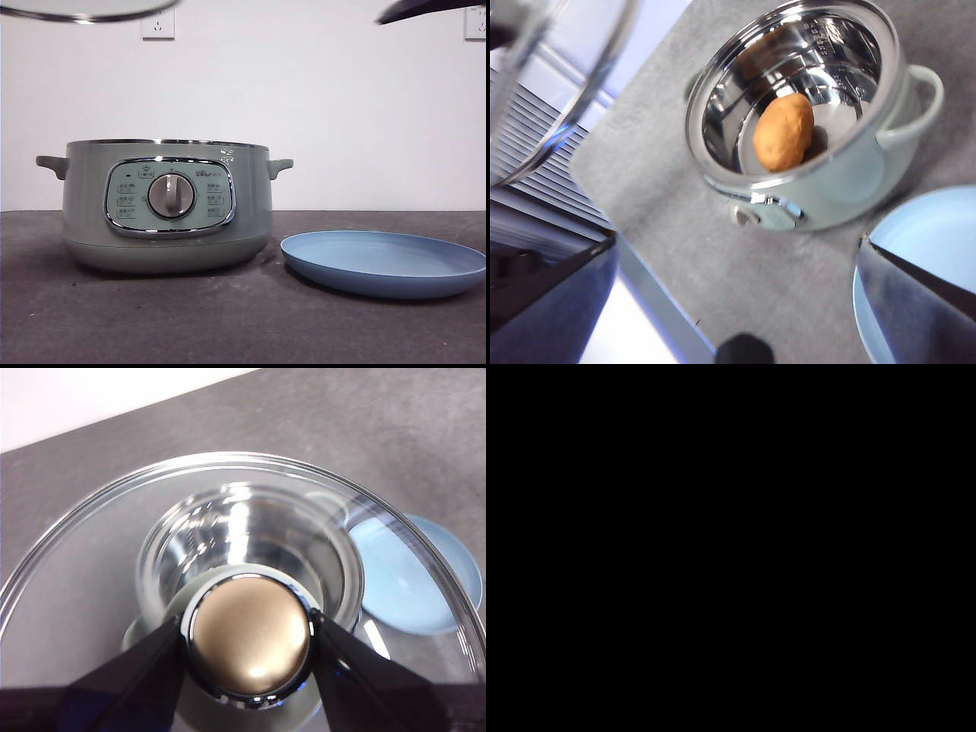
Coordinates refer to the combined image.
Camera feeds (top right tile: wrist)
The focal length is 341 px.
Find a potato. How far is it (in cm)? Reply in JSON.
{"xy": [784, 131], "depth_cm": 37.1}
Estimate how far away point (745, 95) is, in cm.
45.2
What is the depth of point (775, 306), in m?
0.39
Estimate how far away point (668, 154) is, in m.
0.62
